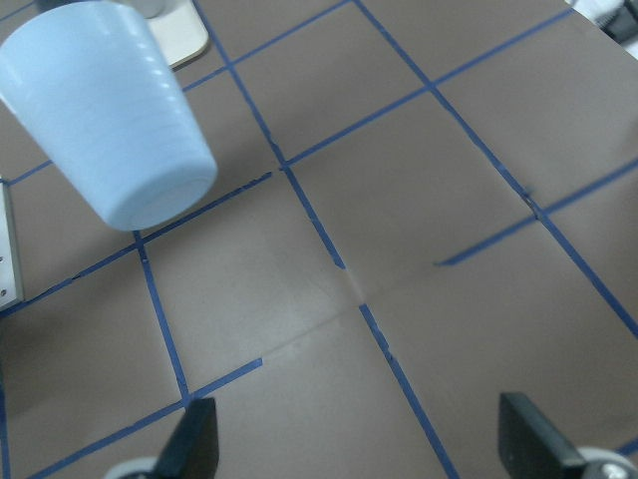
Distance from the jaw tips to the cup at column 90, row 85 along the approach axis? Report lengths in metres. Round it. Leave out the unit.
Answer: 0.08
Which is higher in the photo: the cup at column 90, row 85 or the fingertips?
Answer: The cup at column 90, row 85.
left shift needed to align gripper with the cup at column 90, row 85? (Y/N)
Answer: Y.
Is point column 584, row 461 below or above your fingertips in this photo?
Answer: Below.
